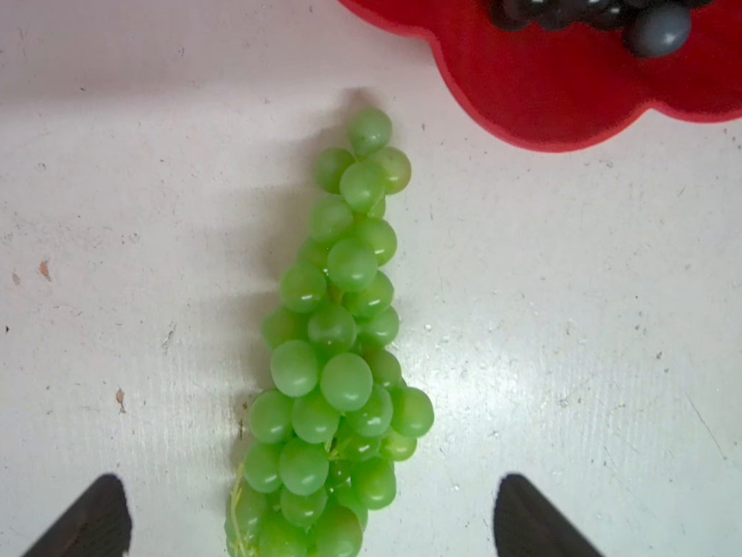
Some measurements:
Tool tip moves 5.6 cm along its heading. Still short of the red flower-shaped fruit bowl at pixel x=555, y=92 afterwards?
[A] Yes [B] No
[A]

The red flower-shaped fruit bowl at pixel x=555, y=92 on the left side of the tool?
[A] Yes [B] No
[B]

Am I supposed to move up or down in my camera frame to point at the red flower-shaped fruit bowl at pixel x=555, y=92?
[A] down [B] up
[B]

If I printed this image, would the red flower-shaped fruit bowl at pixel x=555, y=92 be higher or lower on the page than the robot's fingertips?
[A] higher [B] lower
[A]

